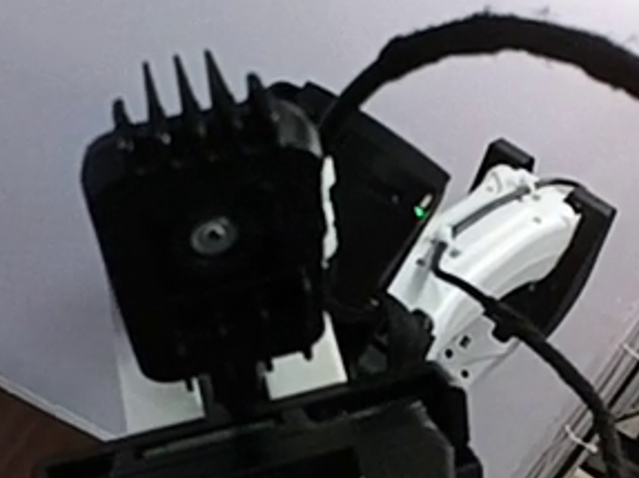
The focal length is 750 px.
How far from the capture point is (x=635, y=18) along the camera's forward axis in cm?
67.2

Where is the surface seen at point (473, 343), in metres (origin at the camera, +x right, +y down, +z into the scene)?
(0.101, 0.069, 0.483)

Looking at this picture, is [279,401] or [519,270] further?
[519,270]

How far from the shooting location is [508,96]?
69.4 centimetres

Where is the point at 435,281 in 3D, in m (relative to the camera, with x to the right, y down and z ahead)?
(0.054, 0.020, 0.345)

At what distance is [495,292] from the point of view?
38.1 centimetres

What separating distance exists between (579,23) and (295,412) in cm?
62.6

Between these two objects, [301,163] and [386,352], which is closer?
[301,163]

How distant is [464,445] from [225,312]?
7.2 cm

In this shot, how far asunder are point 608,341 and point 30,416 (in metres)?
0.60

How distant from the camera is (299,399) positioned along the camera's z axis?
167 millimetres

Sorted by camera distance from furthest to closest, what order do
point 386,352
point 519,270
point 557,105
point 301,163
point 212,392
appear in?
point 557,105 > point 519,270 > point 386,352 > point 212,392 > point 301,163

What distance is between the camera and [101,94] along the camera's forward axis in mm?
704

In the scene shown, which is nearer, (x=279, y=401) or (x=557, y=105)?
(x=279, y=401)

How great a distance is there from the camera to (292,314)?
0.419 feet

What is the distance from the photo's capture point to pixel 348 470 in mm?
144

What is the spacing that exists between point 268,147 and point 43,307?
0.72m

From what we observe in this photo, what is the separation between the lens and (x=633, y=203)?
715 millimetres

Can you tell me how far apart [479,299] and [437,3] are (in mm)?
408

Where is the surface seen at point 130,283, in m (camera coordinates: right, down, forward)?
(-0.030, 0.007, 0.116)

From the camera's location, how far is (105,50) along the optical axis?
27.30 inches

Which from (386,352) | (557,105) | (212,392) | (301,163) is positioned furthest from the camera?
(557,105)

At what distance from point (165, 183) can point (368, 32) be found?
2.012ft
